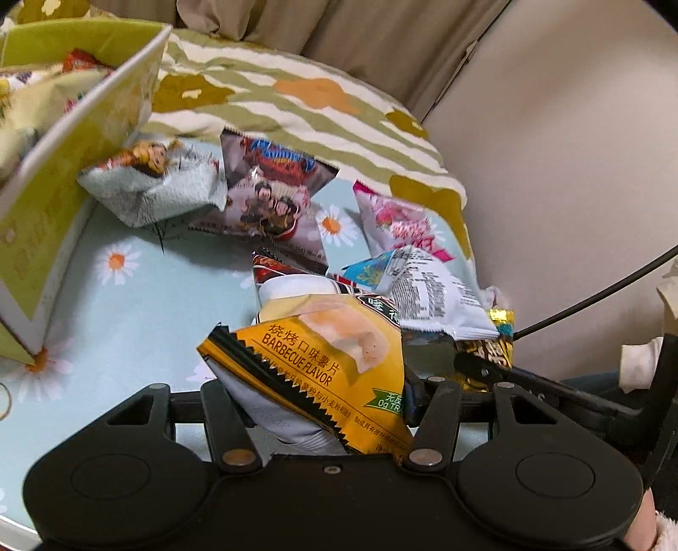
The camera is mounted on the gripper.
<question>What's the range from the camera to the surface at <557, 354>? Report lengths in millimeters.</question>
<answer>683mm</answer>
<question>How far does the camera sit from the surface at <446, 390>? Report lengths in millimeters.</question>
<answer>96mm</answer>
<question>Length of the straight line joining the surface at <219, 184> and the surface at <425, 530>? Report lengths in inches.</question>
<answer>9in</answer>
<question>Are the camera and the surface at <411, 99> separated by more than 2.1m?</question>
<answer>nope</answer>
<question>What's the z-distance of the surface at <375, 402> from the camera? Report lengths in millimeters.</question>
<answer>104mm</answer>
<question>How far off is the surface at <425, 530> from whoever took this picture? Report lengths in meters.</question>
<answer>0.04m</answer>
